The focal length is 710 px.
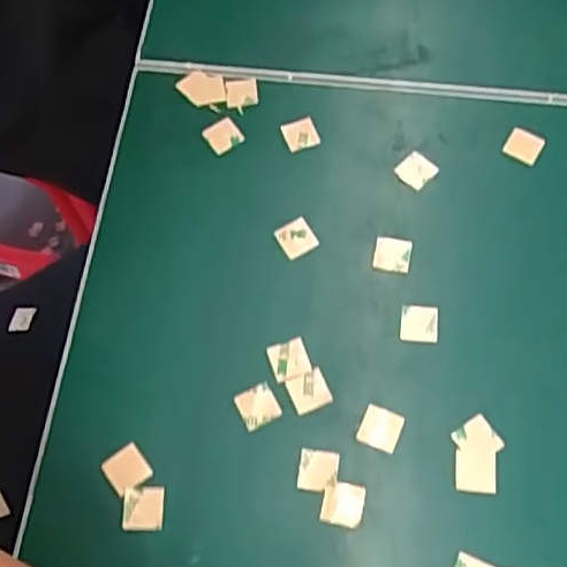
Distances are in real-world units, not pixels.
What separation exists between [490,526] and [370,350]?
8.3cm

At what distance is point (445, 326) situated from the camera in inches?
11.80

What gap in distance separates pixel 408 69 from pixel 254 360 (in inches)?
6.54

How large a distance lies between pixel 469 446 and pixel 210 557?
0.11m

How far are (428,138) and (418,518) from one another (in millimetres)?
172

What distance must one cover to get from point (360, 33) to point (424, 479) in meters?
0.22

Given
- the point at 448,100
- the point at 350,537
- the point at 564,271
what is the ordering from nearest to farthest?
1. the point at 350,537
2. the point at 564,271
3. the point at 448,100

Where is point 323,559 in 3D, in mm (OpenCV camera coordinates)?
(15, 104, 262)

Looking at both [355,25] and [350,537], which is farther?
[355,25]

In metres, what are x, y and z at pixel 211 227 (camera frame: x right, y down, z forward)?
(-0.033, -0.025, 0.325)

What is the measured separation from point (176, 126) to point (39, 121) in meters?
0.33

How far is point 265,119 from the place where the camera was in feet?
1.13

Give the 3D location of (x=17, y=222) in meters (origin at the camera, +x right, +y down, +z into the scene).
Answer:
(-0.440, -0.099, 1.174)

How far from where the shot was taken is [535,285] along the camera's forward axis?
309 millimetres

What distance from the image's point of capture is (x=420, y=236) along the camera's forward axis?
0.32 metres

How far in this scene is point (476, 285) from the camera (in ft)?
1.02

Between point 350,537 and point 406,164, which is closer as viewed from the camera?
point 350,537

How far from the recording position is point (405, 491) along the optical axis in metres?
0.27

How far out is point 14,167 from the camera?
0.68 meters

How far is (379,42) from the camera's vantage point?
357mm

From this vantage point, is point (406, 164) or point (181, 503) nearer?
point (181, 503)

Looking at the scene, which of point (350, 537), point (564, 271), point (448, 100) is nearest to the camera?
point (350, 537)

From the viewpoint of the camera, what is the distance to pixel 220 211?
1.071 ft
